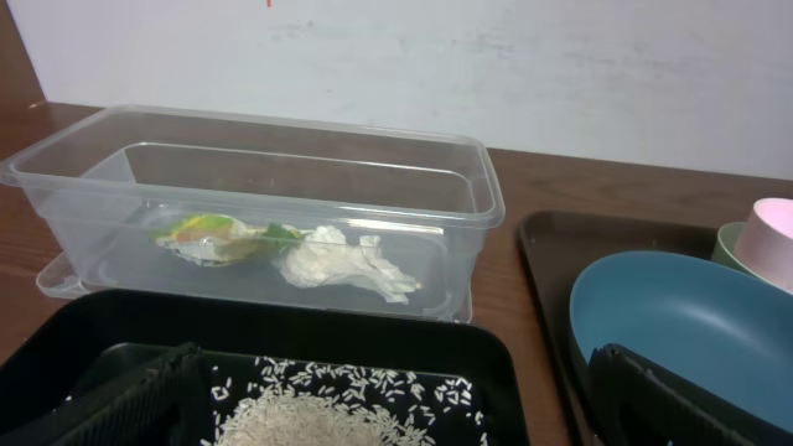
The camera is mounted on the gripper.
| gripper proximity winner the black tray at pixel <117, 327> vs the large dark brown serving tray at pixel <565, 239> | The black tray |
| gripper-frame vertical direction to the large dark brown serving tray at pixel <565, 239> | Down |
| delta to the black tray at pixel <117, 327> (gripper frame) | 0.180 m to the left, 0.100 m down, 0.128 m forward |
